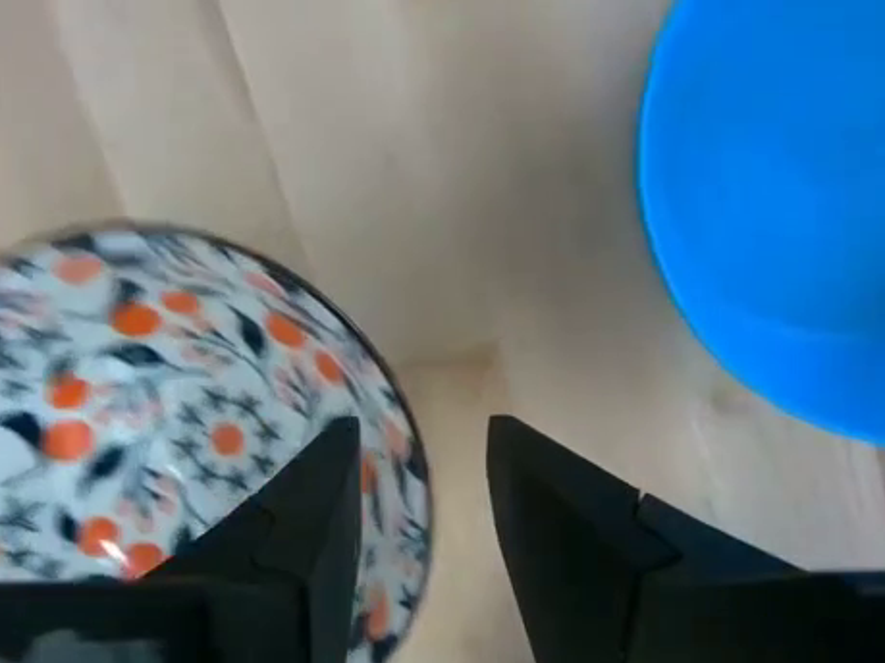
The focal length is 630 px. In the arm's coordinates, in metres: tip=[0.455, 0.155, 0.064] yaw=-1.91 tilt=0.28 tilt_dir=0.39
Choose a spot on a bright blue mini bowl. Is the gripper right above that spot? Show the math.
Bright blue mini bowl: at (820, 124)
Going straight down, the gripper lands at: (463, 375)
Error right in the image ~ 0.085 m
Error up in the image ~ 0.066 m
Image right, in the arm's axes = (cos(yaw), sin(yaw)) = (cos(-1.91), sin(-1.91)) = (-0.333, -0.943)
Image up, in the arm's axes = (-sin(yaw), cos(yaw)) = (0.943, -0.333)
Move = error right * image right + error up * image up = 0.085 * (-0.333, -0.943) + 0.066 * (0.943, -0.333) = (0.034, -0.102) m
Target = tip + move = (0.455, 0.155) + (0.034, -0.102) = (0.489, 0.053) m
Length of the move = sqrt(0.034**2 + (-0.102)**2) = 0.108 m
Lined up (within 0.02 m)? 0.108 >= 0.02, so no
